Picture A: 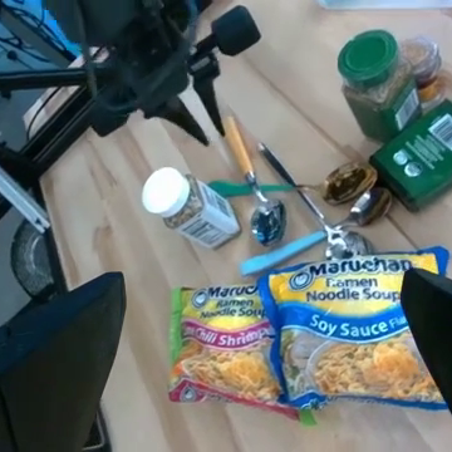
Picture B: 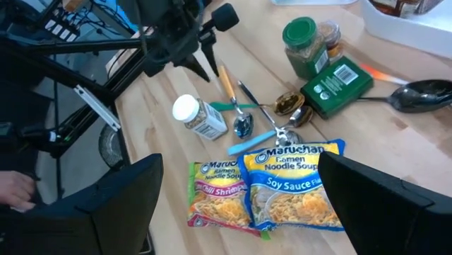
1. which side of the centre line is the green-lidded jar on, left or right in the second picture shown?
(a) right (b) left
(a) right
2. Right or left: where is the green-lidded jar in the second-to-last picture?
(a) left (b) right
(b) right
